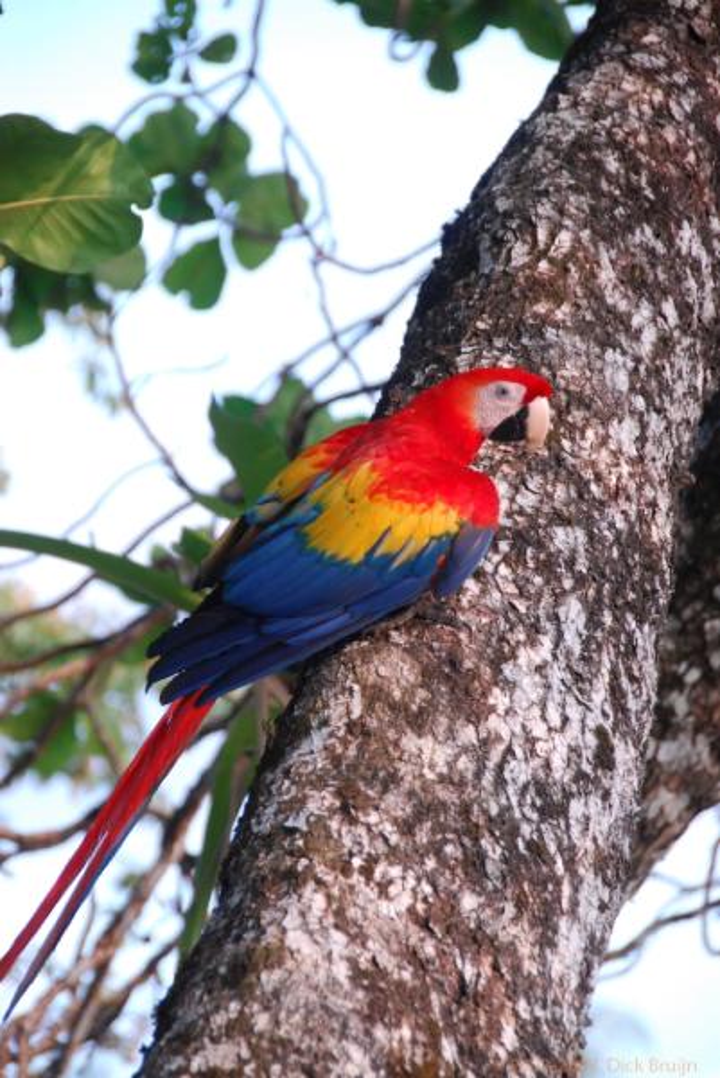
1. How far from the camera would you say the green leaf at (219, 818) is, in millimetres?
1808 millimetres
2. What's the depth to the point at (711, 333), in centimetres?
162.6 centimetres
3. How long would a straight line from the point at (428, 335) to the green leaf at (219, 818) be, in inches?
19.8 inches
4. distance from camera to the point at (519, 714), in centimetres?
128.7 centimetres
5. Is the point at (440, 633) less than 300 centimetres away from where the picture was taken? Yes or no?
yes
